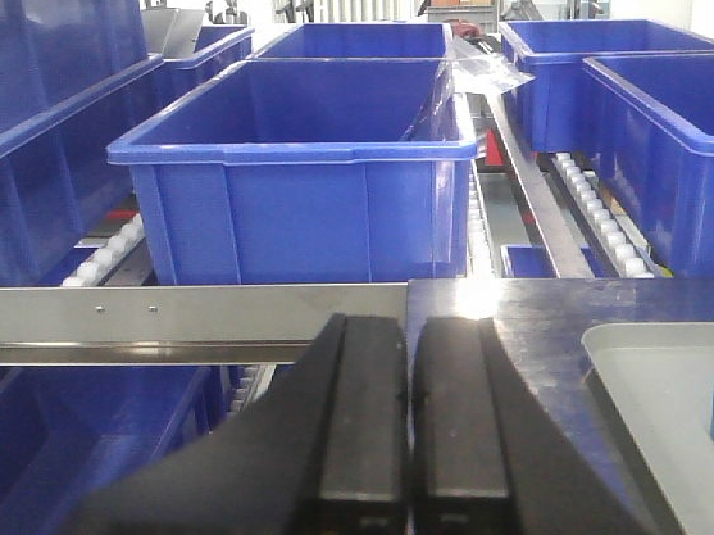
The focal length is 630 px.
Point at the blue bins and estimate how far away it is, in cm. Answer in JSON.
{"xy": [307, 176], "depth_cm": 59.9}
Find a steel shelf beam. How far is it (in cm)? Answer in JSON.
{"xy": [191, 308], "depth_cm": 65.6}
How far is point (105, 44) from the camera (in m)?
0.860
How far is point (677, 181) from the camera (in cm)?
62.9
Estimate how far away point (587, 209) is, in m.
0.868
